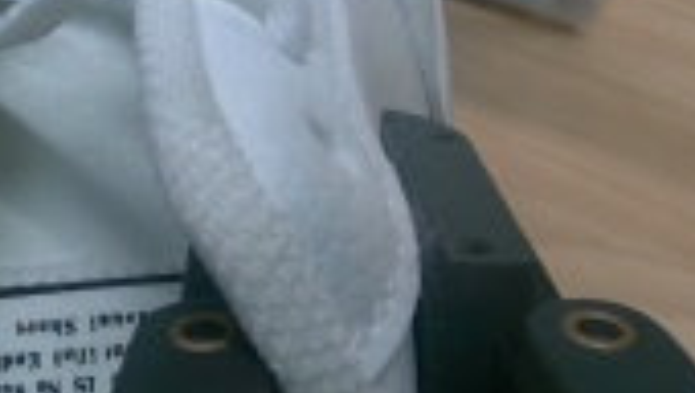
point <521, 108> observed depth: 27 centimetres
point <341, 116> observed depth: 9 centimetres
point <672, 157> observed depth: 26 centimetres
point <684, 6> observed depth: 29 centimetres
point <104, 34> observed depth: 10 centimetres
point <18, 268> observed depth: 10 centimetres
